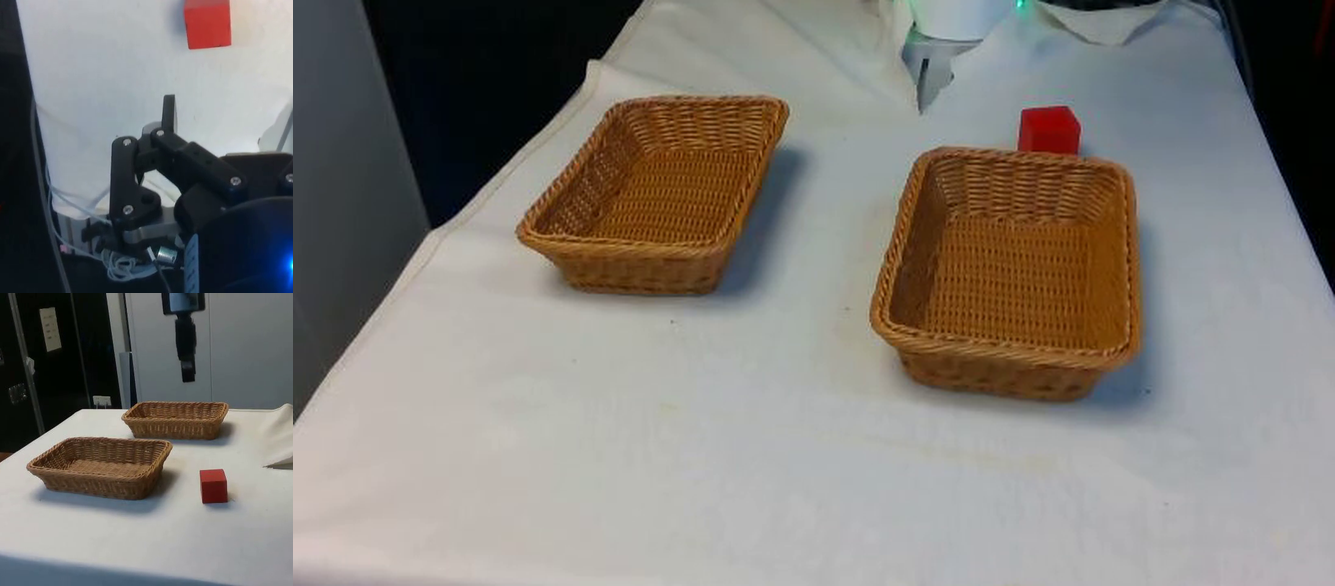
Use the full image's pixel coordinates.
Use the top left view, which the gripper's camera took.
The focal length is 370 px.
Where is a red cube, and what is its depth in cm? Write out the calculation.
Pixel: (207, 24)
Opposite edges: (184, 25), (229, 23)
Size in the image = sqrt((229 - 184)**2 + (25 - 23)**2) = 45 px
Actual size ~ 4.9 cm
Depth = focal length * actual size / size in the image = 370 * 4.9 / 45 = 40.3 cm
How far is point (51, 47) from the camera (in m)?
0.499
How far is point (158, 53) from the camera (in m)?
0.493
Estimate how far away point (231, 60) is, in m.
0.493
